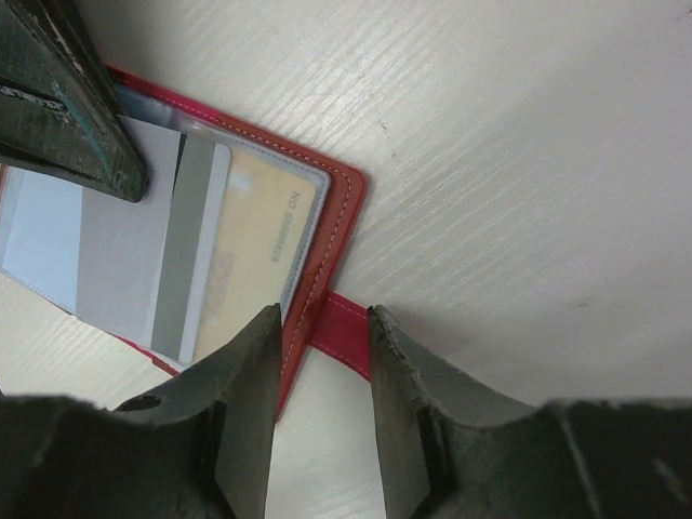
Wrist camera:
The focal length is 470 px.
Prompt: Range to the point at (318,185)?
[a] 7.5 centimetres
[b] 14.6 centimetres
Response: [b]

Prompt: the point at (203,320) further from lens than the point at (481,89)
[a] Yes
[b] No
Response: [a]

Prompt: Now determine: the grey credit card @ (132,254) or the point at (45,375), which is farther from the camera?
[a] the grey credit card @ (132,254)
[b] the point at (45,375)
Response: [b]

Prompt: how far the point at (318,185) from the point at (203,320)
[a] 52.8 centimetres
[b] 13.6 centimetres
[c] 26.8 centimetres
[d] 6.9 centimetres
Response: [d]

